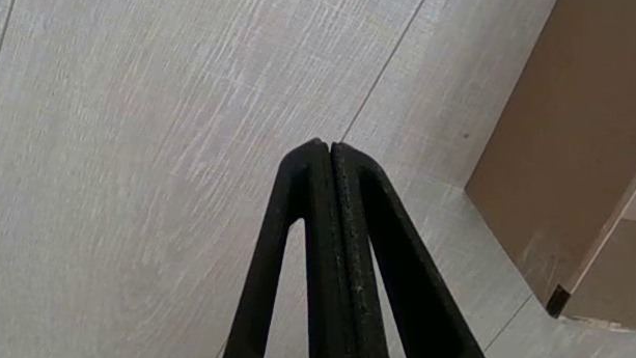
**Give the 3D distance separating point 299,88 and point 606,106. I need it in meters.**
0.148

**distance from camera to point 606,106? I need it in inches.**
12.6

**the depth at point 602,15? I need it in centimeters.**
33.3

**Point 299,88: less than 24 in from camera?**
Yes.

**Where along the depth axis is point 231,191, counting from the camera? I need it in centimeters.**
37.9

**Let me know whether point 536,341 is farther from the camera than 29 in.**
No.

